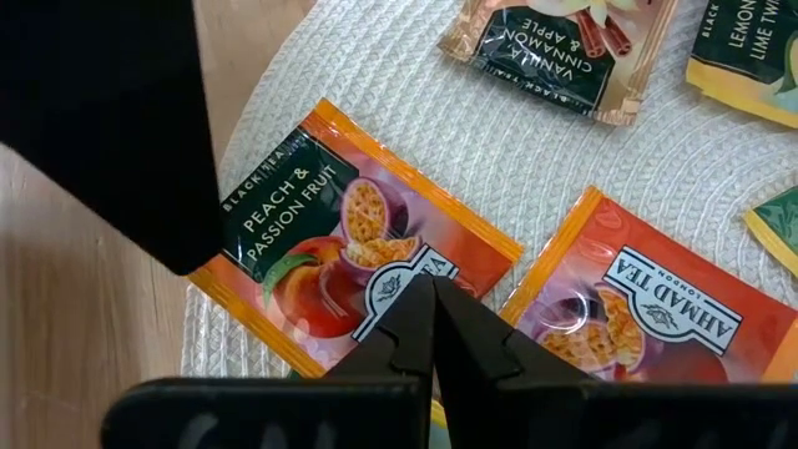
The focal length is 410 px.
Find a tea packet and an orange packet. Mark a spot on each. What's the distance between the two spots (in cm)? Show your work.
Tea packet: pixel (743, 60), depth: about 11.5 cm
Orange packet: pixel (342, 223), depth: about 10.5 cm
Offset in the image plane: about 12.3 cm
Depth offset = 11.5 - 10.5 = 1.0 cm
Total distance = sqrt(offset in the image plane^2 + depth offset^2) = sqrt(12.3^2 + 1.0^2) = 12.3 cm
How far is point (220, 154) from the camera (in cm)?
11.1
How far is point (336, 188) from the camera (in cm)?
10.8
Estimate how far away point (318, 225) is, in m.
0.105
